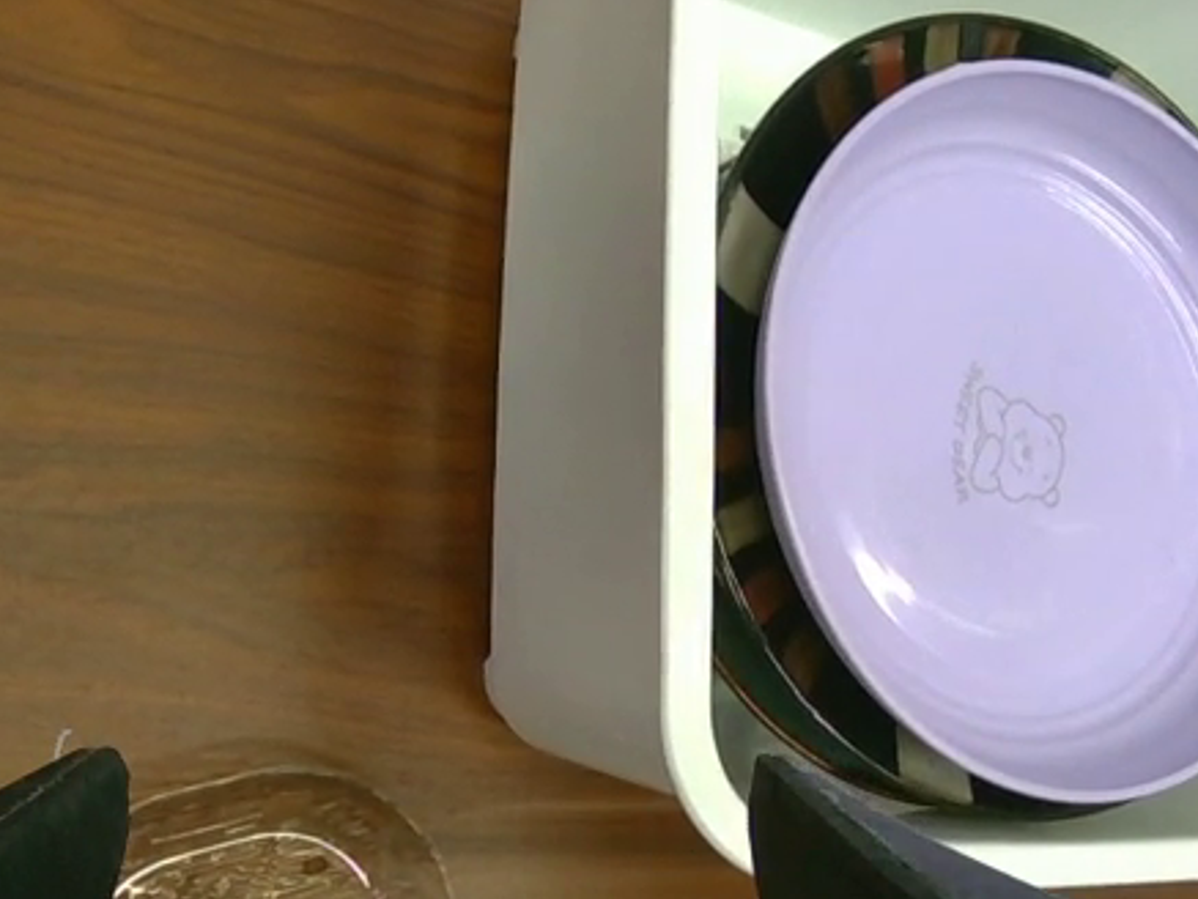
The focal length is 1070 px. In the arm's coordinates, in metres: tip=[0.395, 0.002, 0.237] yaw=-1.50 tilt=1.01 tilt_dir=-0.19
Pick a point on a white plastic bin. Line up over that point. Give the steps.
White plastic bin: at (662, 37)
Spot straight below the gripper: (204, 741)
Offset right in the picture: about 0.076 m
Offset up in the picture: about 0.169 m
Picture right, in the arm's axes = (cos(yaw), sin(yaw)) = (cos(-1.50), sin(-1.50)) = (0.071, -0.997)
Picture up, in the arm's axes = (-sin(yaw), cos(yaw)) = (0.997, 0.071)
Move = offset right * picture right + offset up * picture up = 0.076 * (0.071, -0.997) + 0.169 * (0.997, 0.071) = (0.174, -0.064) m
Goal = tip + move = (0.395, 0.002) + (0.174, -0.064) = (0.569, -0.062) m
Distance to move = sqrt(0.174^2 + (-0.064)^2) = 0.185 m
Lined up before moving (within 0.02 m)? 0.185 >= 0.02, so no
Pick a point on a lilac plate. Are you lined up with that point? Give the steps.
Lilac plate: at (1045, 423)
Spot straight below the gripper: (204, 741)
Offset right in the picture: about 0.211 m
Offset up in the picture: about 0.093 m
Picture right, in the arm's axes = (cos(yaw), sin(yaw)) = (cos(-1.50), sin(-1.50)) = (0.071, -0.997)
Picture up, in the arm's axes = (-sin(yaw), cos(yaw)) = (0.997, 0.071)
Move = offset right * picture right + offset up * picture up = 0.211 * (0.071, -0.997) + 0.093 * (0.997, 0.071) = (0.108, -0.204) m
Goal = tip + move = (0.395, 0.002) + (0.108, -0.204) = (0.503, -0.202) m
Distance to move = sqrt(0.108^2 + (-0.204)^2) = 0.231 m
Lined up (within 0.02 m)? 0.231 >= 0.02, so no
